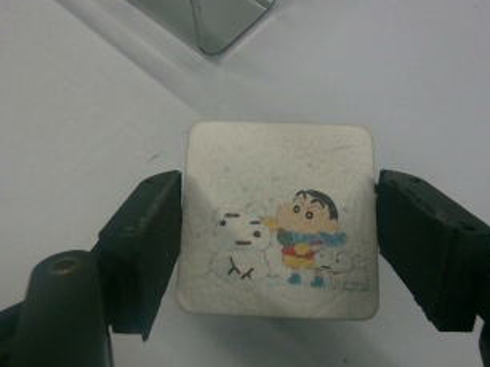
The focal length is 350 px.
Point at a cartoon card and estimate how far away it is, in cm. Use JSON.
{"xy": [279, 257], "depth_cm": 9.1}
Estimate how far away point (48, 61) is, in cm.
17.5
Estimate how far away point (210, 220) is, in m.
0.10
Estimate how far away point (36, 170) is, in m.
0.15
